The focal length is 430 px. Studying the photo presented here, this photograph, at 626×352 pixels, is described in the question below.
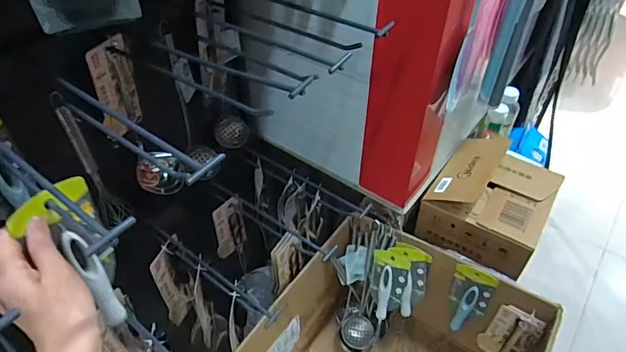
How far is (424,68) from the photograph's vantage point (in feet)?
2.024

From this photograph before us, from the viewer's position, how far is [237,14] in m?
0.752

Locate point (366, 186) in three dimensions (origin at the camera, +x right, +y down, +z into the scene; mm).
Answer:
(106, 21, 857)

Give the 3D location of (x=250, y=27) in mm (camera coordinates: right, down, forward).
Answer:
(-108, -259, 755)

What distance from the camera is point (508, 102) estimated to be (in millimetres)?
1011

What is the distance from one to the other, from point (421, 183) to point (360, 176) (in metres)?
0.127

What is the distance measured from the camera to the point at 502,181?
86.7cm

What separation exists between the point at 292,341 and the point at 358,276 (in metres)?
0.182

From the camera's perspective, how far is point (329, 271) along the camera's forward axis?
0.886 meters

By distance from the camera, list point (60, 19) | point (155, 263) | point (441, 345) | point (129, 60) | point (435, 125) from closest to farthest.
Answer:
point (60, 19)
point (129, 60)
point (155, 263)
point (435, 125)
point (441, 345)

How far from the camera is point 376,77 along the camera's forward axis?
2.245 feet

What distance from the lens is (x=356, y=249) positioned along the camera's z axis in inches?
35.11

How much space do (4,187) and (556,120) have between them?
9.099ft

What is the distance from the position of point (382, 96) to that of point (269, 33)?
0.226 m

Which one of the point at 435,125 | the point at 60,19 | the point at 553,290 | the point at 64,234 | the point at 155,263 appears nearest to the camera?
the point at 64,234

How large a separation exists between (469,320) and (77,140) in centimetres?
73.2

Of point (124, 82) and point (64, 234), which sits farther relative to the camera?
point (124, 82)

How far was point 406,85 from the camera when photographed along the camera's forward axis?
65.5 cm

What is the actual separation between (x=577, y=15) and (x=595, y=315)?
1018 millimetres

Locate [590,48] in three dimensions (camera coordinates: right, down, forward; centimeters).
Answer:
(76.7, -35.1, 119.9)

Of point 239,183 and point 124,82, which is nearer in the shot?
point 124,82

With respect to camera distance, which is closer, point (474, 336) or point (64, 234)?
point (64, 234)

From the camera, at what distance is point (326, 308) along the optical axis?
38.02 inches
